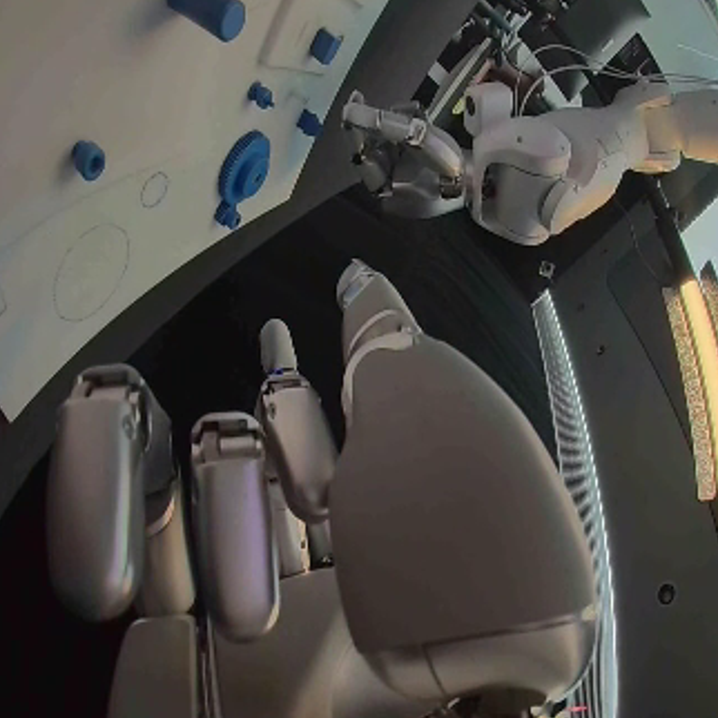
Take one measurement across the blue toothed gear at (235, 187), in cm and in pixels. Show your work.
True size: about 7.6 cm
Edge pixels: (219, 221), (262, 135)
Size in pixels = sqrt((262 - 219)^2 + (221 - 135)^2) = 96 px
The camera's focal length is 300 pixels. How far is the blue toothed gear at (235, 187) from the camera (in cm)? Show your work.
Depth = focal length * true size / size in pixels = 300 * 7.6 / 96 = 23.8 cm
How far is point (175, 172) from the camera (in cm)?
17.0
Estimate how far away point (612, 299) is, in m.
1.676
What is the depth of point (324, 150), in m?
0.399
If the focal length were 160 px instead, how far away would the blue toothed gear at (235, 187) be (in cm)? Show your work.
Depth = focal length * true size / size in pixels = 160 * 7.6 / 96 = 12.7 cm
